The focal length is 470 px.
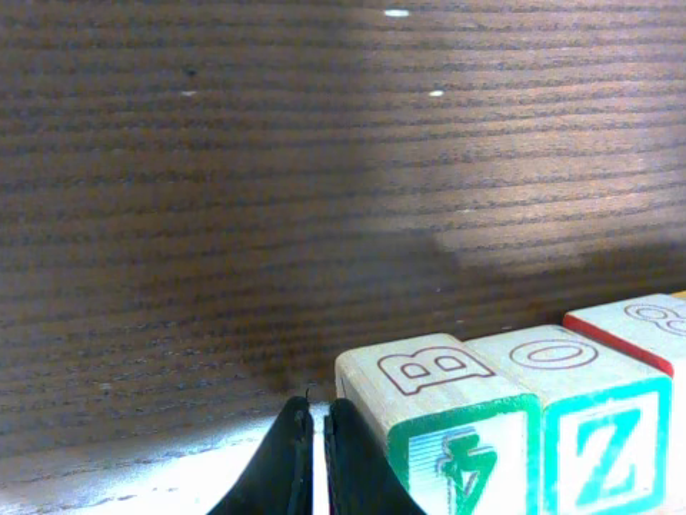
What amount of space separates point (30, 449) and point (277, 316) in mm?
54

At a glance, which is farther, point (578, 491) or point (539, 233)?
point (539, 233)

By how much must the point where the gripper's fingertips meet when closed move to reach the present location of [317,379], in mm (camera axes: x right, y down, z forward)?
(0, -7, 8)

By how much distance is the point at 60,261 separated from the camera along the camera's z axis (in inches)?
3.22

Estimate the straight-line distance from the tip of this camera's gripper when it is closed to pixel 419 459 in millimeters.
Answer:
25

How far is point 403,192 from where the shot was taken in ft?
0.332

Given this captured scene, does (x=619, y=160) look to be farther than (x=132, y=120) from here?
Yes

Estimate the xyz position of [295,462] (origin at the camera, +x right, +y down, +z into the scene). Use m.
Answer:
(-0.007, 0.030, 0.068)

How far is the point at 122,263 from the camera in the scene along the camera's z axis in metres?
0.085

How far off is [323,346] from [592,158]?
0.079 m

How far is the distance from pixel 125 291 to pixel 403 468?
0.060 meters

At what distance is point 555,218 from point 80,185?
10.4 cm

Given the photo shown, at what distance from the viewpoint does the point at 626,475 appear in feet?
0.309

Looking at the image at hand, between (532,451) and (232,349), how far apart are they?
60 mm

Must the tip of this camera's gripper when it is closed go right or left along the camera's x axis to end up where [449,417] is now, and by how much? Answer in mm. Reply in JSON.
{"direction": "right", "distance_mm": 24}

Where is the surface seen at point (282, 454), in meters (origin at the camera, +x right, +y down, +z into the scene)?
(-0.009, 0.029, 0.068)

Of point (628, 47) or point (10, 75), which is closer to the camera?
point (10, 75)

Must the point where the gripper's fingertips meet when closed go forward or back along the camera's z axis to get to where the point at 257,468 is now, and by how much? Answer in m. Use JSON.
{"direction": "back", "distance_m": 0.031}

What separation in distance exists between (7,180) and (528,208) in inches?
4.24

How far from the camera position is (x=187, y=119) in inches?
3.33

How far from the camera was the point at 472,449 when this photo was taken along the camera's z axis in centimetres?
8.1

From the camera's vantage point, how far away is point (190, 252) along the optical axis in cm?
8.9

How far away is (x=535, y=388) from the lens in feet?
0.292

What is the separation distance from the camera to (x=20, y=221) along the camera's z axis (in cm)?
7.9

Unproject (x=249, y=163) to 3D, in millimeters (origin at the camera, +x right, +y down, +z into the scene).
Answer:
(-18, -18, 90)
